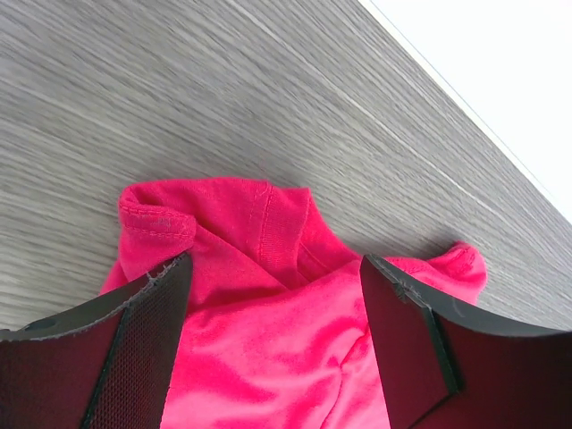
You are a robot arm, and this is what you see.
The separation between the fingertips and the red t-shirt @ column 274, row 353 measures 5.0 cm.
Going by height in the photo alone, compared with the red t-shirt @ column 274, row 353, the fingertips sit higher.
